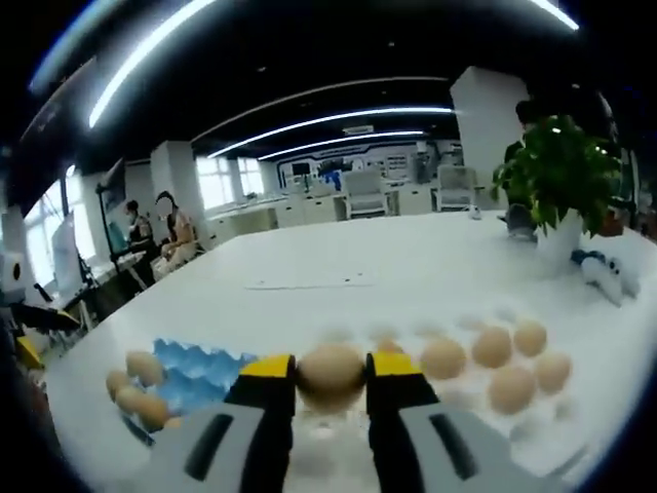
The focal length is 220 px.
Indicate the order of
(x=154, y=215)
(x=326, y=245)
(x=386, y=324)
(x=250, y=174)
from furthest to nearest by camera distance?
1. (x=250, y=174)
2. (x=154, y=215)
3. (x=326, y=245)
4. (x=386, y=324)

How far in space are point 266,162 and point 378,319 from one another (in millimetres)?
6650

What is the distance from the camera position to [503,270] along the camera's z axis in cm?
32.4

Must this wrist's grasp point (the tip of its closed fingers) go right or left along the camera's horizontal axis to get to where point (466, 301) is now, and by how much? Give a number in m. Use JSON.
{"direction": "right", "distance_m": 0.195}

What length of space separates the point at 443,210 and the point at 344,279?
7.428 feet

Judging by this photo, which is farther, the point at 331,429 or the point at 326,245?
the point at 326,245

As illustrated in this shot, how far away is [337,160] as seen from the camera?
5109 millimetres

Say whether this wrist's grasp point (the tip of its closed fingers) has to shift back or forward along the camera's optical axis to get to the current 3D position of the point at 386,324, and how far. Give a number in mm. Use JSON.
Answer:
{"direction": "forward", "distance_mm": 147}

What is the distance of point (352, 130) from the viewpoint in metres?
5.320

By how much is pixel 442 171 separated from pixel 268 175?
519.1 centimetres

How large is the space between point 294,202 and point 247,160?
4282 mm

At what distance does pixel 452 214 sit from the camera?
821mm

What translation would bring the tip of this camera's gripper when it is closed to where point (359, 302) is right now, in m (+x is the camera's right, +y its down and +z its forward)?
(0.035, 0.022, 0.211)

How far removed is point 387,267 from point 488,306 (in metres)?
0.230

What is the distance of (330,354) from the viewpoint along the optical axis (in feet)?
0.337

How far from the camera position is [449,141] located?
5.153 metres

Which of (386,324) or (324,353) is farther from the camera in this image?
(386,324)

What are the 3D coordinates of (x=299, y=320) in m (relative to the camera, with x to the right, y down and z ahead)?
(-0.049, 0.102, 0.316)

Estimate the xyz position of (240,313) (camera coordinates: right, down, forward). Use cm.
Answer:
(-16.4, 10.8, 35.6)

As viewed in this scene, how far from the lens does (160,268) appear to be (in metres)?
1.598

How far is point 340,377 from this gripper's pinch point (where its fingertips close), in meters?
0.036

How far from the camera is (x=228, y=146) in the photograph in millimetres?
4571

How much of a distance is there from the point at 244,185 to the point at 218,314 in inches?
241.44

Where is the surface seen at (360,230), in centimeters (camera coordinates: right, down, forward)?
(10.7, -8.6, 77.1)

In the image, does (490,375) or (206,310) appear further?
(206,310)

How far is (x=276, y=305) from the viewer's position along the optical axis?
0.367 metres

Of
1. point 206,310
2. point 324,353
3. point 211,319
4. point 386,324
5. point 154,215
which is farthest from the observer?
point 154,215
